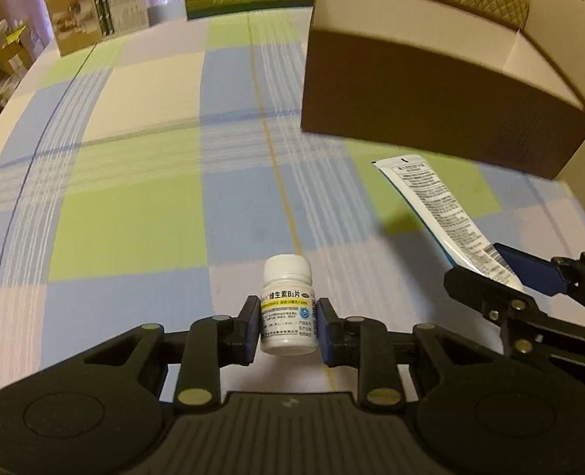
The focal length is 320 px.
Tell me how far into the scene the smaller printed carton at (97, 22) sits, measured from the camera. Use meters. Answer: 0.397 meters
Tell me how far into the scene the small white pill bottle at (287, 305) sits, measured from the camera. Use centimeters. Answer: 14.3 centimeters
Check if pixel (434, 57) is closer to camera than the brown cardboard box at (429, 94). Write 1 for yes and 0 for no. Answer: 1
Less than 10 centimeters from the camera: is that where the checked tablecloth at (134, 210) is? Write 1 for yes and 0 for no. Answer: 0
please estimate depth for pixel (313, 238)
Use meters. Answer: 0.259 meters
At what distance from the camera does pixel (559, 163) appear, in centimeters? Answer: 29.2 centimeters
